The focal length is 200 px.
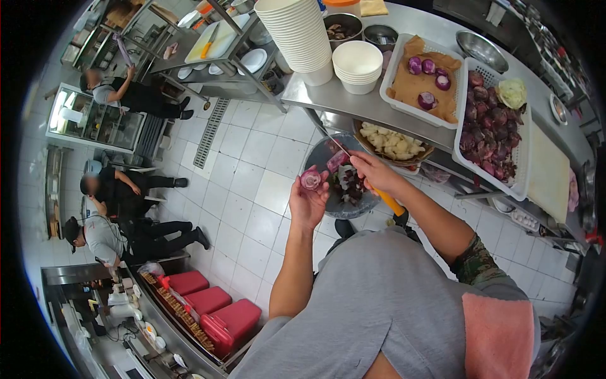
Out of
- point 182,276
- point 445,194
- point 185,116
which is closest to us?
point 445,194

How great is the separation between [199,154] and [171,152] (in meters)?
0.665

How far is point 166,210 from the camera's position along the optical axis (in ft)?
6.660

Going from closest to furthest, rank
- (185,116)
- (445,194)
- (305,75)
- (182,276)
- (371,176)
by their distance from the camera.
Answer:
(371,176), (305,75), (445,194), (182,276), (185,116)

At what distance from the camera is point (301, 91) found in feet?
2.029

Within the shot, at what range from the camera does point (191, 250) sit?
75.28 inches

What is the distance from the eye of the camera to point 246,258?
5.513ft

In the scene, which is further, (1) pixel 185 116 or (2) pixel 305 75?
(1) pixel 185 116

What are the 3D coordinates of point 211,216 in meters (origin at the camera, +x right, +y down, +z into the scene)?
(-1.079, 0.254, 1.810)

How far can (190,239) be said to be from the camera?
5.957 ft

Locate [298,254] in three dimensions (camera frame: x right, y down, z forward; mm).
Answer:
(-38, 148, 441)

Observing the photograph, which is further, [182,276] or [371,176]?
[182,276]

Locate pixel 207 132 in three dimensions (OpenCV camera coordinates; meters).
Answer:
(-1.232, -0.679, 1.902)

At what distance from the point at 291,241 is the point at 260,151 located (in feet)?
4.634

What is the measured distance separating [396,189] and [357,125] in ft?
1.672

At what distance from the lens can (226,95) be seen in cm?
184.3

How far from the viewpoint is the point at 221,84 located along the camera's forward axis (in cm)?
161.6

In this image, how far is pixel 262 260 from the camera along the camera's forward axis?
5.271 feet

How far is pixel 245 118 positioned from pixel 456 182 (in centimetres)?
194.1

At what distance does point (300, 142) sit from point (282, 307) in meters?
1.404

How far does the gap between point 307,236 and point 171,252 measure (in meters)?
2.109

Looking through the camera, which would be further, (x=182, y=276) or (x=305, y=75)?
(x=182, y=276)

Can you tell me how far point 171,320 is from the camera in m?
0.860
